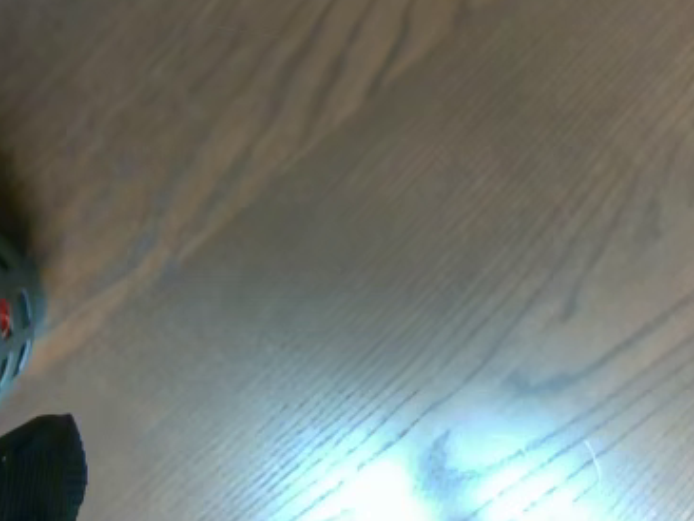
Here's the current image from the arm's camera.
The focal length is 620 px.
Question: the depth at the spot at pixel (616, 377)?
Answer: 37.7 cm

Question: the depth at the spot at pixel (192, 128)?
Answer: 35.2 cm

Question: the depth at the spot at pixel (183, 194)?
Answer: 35.6 cm

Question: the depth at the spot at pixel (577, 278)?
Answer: 36.9 cm

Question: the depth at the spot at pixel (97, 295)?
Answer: 36.2 cm

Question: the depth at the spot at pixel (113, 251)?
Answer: 35.9 cm

